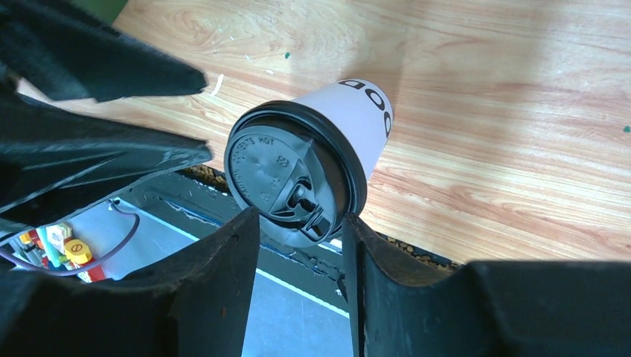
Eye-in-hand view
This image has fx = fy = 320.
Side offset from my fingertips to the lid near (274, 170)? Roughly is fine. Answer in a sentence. To be in line with the lid near (274, 170), the fingertips should slide 14 mm to the left.
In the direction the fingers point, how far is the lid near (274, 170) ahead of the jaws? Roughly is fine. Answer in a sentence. Looking down the gripper's axis, the fingertips are behind the lid near (274, 170) by 28 mm.
